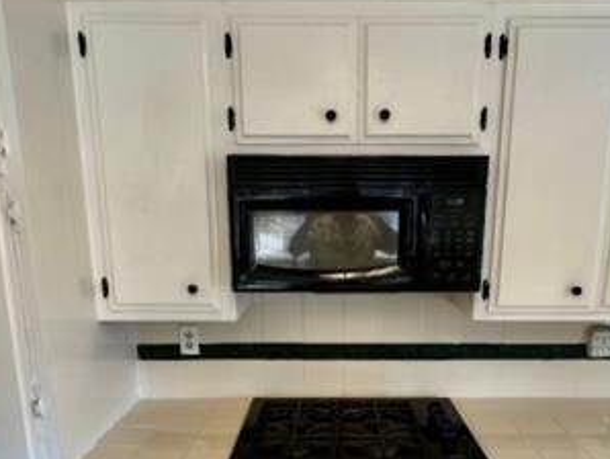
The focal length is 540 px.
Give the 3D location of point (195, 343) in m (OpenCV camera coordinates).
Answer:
(-0.42, 0.46, 2.06)

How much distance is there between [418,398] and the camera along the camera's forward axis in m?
1.99

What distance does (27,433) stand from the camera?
4.66 ft

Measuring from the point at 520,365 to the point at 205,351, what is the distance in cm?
124

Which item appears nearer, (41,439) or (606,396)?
(41,439)

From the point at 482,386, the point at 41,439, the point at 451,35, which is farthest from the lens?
the point at 482,386

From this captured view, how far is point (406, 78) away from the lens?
1703 mm

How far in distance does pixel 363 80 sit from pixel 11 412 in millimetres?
1367

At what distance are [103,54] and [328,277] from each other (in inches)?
36.7

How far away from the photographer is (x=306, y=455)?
59.9 inches

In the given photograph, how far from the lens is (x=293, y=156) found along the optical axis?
1683 millimetres

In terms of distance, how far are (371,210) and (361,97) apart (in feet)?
1.10

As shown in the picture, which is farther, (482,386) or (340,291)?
(482,386)

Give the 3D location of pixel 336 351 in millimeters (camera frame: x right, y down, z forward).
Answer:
(129, 489, 2049)

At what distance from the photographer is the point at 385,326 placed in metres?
2.04

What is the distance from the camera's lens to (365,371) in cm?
205

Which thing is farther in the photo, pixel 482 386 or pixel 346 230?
pixel 482 386

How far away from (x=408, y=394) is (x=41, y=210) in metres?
1.40

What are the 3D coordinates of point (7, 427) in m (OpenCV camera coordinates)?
(-0.80, 0.54, 1.42)

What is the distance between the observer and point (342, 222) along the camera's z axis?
1670mm

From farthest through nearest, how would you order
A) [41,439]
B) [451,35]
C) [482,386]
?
[482,386]
[451,35]
[41,439]

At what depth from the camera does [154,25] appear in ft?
5.70

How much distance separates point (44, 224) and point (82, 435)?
638 millimetres
